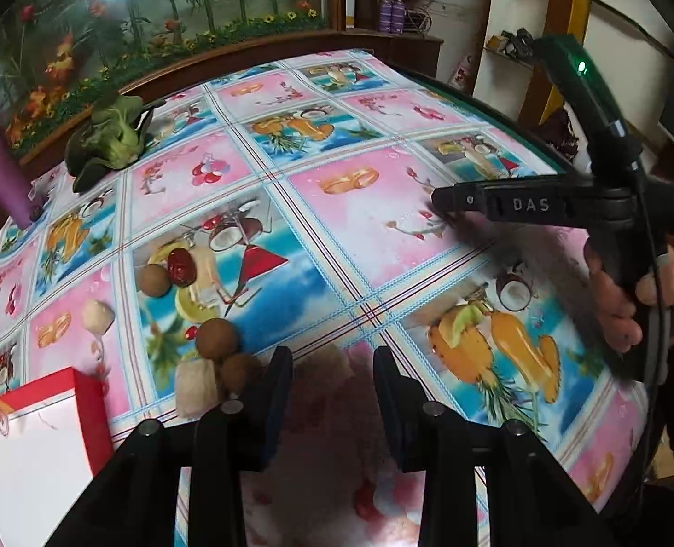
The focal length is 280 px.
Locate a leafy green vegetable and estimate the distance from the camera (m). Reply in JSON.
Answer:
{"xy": [108, 142], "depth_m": 0.220}

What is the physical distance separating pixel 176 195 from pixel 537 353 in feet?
1.008

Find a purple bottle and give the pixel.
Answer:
(0, 175)

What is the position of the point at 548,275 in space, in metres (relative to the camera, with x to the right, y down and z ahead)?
(0.164, 0.000, 0.175)

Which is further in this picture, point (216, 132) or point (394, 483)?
point (216, 132)

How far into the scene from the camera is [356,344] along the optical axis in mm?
148

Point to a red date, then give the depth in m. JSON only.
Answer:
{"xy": [180, 267], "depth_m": 0.158}

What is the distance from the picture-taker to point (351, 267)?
6.93 inches

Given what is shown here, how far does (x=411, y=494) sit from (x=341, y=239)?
0.520 ft

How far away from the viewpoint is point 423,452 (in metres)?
0.064

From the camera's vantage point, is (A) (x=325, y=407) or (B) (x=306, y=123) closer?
(A) (x=325, y=407)

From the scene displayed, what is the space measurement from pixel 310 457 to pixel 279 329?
71 millimetres

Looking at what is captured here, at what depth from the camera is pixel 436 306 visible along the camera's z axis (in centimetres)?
16.1

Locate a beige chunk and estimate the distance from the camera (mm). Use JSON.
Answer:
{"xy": [196, 388], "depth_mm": 109}

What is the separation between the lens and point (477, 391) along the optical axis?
0.130 meters

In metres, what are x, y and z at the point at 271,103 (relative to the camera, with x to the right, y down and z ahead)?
(-0.090, -0.238, 0.337)

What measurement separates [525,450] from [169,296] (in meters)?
0.198

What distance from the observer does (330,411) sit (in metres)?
0.126

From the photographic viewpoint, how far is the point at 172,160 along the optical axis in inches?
10.10

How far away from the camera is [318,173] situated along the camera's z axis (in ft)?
0.756

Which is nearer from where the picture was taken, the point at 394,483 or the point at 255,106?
the point at 394,483
